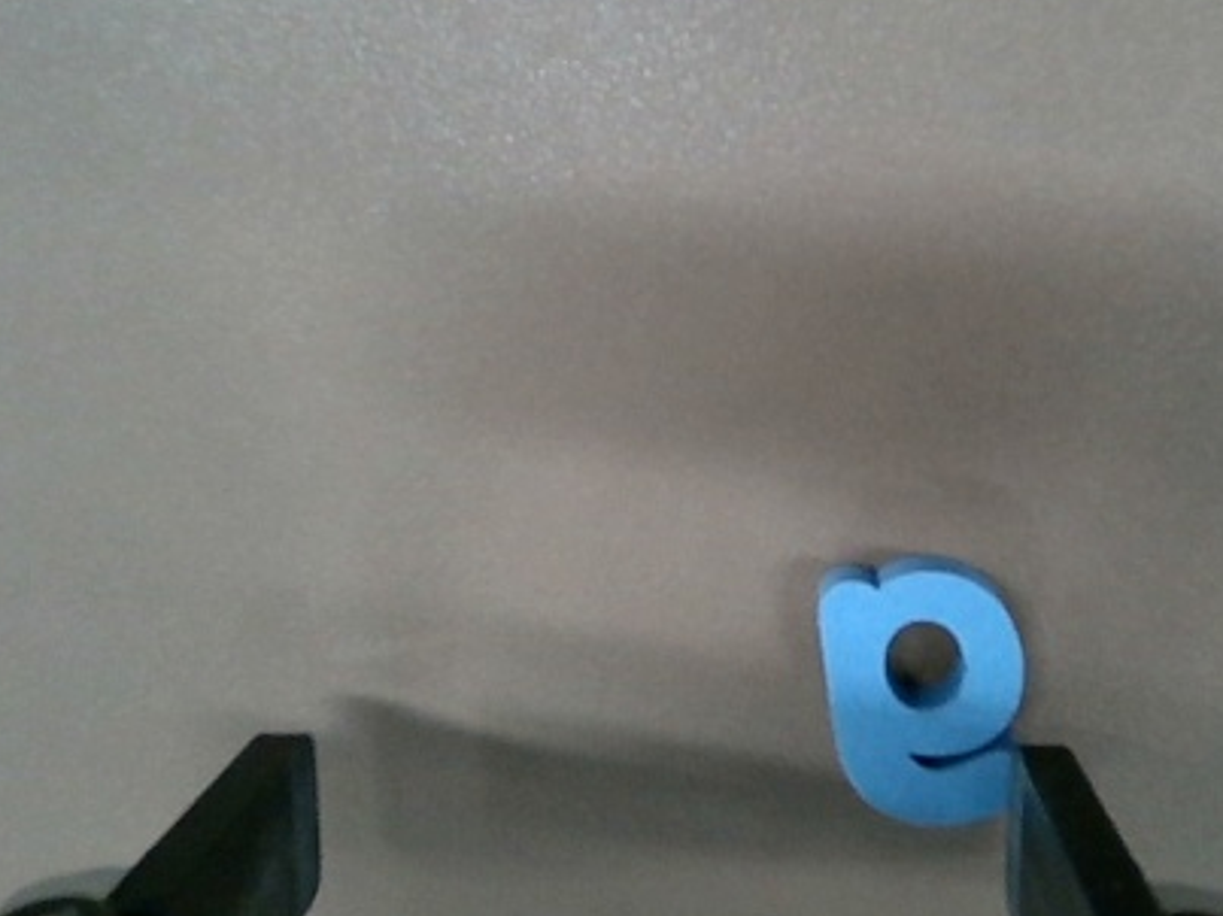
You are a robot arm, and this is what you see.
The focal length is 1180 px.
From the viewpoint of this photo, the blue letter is 145 millimetres away.
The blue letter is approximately 23 millimetres in width.
